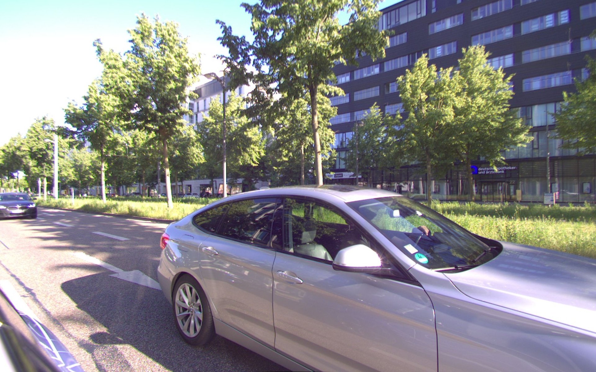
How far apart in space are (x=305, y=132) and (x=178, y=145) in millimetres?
20699

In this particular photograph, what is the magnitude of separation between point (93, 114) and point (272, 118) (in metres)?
17.5

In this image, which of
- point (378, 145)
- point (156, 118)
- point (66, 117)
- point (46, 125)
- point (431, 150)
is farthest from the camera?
point (46, 125)

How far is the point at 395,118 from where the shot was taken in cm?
1864

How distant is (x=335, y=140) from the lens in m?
27.4

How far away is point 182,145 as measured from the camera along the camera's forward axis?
121ft

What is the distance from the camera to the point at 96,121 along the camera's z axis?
70.6ft

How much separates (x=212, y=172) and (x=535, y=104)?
44.4m

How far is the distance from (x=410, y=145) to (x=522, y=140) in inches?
645

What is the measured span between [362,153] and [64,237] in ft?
88.9

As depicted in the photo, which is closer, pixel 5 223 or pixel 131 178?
pixel 5 223

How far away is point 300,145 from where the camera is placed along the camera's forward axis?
25.7m

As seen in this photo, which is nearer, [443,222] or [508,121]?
[443,222]

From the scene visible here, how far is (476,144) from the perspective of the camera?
83.9 ft

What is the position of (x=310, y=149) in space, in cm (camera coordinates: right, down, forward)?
(154, -308, 2767)

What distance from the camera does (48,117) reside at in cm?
3709

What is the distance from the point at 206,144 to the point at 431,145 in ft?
72.5

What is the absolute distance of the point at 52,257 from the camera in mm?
7173

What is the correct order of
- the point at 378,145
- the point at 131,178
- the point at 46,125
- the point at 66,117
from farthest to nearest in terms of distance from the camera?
the point at 131,178, the point at 46,125, the point at 378,145, the point at 66,117

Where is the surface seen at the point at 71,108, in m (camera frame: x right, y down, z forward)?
(-15.64, -5.22, 21.85)

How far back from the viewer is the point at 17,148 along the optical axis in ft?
135

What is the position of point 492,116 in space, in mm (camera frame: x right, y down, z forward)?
(15356, -5130, 23925)

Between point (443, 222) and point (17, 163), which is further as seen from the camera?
point (17, 163)
